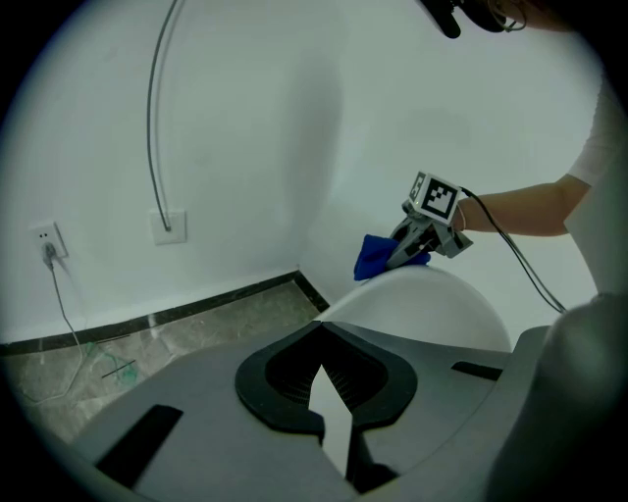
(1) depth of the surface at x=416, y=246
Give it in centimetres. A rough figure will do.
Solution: I'd estimate 24 cm.
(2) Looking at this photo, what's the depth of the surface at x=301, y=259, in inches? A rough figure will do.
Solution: Approximately 32 in.
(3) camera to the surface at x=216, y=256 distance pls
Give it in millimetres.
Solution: The surface at x=216, y=256 sits about 421 mm away.
